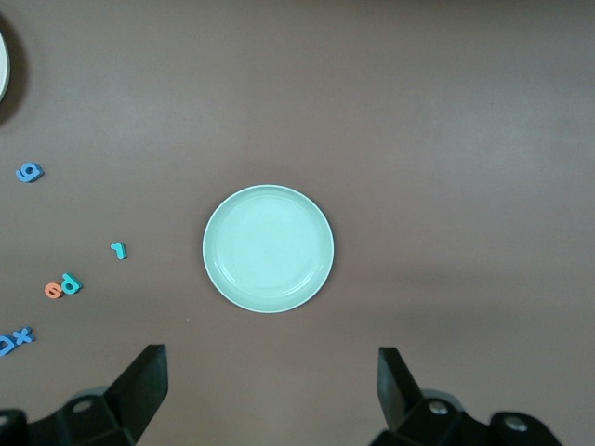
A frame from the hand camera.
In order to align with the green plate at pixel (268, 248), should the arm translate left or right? left
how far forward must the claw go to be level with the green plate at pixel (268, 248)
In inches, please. 16 inches
